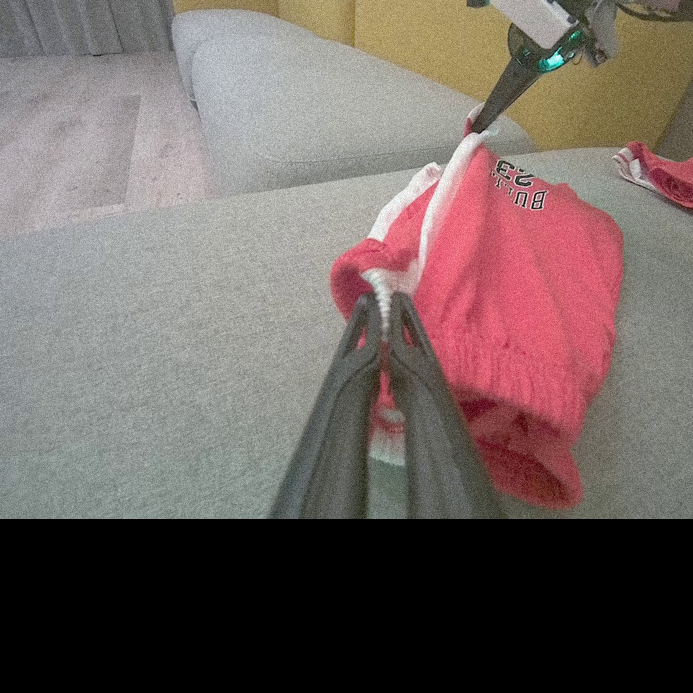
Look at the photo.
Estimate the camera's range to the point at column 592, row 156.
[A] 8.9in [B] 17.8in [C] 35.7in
B
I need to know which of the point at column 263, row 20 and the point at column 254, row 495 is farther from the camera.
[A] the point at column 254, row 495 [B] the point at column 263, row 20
B
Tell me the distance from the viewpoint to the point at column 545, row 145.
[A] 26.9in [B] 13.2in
A
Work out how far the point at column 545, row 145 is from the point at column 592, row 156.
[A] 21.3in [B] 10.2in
B
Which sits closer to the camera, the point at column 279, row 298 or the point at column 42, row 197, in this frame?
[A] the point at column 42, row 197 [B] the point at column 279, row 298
B
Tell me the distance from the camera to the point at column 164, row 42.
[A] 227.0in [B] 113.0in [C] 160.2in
B
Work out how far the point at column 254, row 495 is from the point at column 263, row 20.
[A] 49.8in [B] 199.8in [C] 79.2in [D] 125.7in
C
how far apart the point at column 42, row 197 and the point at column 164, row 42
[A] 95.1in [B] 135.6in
A
